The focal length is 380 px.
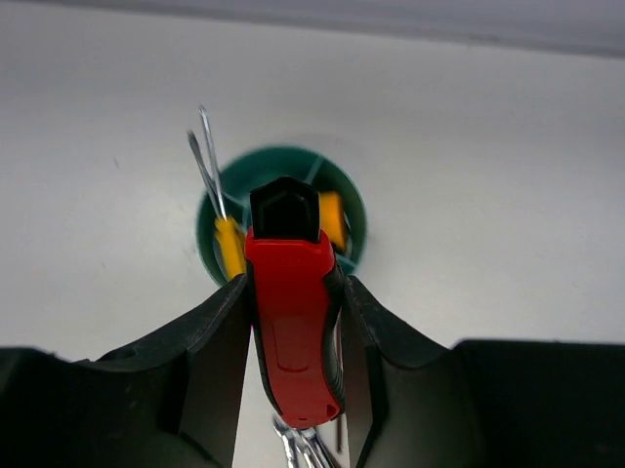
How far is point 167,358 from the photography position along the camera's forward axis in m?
0.07

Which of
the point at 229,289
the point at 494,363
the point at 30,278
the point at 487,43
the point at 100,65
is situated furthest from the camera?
the point at 487,43

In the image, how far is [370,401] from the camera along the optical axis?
6.8 centimetres

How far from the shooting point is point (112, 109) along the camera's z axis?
439 mm

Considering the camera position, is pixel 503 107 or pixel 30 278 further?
pixel 503 107

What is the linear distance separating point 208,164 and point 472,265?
32.3 cm

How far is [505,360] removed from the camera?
3.3cm

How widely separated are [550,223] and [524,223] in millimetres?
32

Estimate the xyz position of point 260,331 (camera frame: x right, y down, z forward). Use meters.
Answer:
(-0.017, 0.033, 0.135)

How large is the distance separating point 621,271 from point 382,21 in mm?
421

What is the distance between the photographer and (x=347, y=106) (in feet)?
1.50

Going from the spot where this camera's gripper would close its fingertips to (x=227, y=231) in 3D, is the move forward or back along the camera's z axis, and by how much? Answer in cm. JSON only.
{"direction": "forward", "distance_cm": 18.3}

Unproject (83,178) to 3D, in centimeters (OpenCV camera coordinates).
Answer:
(-25.1, -6.8, 42.2)

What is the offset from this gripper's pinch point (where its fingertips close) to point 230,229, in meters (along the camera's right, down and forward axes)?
(-0.062, -0.026, 0.183)

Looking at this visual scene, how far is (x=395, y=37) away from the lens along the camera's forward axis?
48.0cm

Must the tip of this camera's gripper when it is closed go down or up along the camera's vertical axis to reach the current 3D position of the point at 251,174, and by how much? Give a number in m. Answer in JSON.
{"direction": "up", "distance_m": 0.080}

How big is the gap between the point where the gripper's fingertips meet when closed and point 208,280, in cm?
28.3

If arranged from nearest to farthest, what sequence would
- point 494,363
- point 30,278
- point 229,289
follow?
point 494,363 → point 229,289 → point 30,278

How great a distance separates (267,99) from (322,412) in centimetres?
37.9

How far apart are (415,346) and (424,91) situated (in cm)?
45.8

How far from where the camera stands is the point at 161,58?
0.45m

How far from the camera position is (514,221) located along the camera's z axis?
447mm

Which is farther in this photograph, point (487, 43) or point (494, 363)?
point (487, 43)

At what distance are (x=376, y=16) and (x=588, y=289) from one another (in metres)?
0.42

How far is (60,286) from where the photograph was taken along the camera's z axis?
40.0 cm

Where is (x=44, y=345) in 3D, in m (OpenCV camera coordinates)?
(-0.273, 0.109, 0.389)
